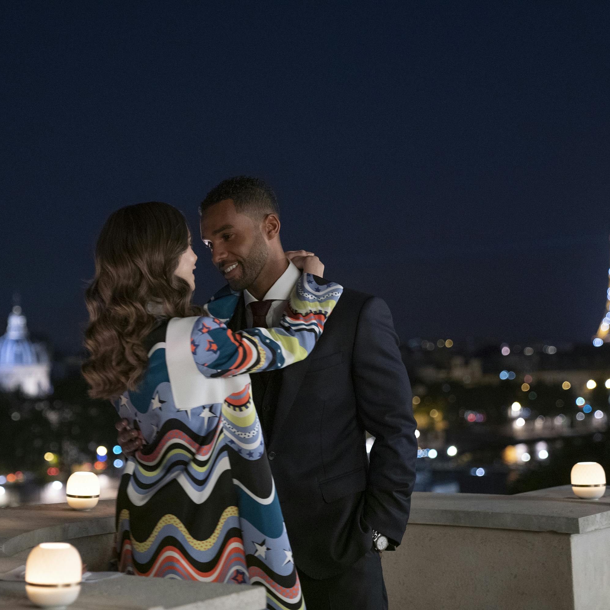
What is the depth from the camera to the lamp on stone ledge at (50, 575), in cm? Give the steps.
Opposite edges: (53, 542), (53, 607)
Physical span parallel to the image plane: about 15.5 cm
Span in pixels = 607 - 542 = 65 px
Focal length: about 970 px
Depth = focal length * physical span / span in pixels = 970 * 15.5 / 65 = 231.3 cm
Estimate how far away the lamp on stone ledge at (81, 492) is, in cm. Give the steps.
Opposite edges: (83, 471), (83, 509)
Physical span parallel to the image plane: about 17.0 cm
Span in pixels = 509 - 471 = 38 px
Depth = focal length * physical span / span in pixels = 970 * 17.0 / 38 = 433.9 cm
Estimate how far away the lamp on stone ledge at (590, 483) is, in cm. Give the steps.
Opposite edges: (588, 462), (588, 499)
Physical span parallel to the image plane: about 17.3 cm
Span in pixels = 499 - 462 = 37 px
Depth = focal length * physical span / span in pixels = 970 * 17.3 / 37 = 453.5 cm
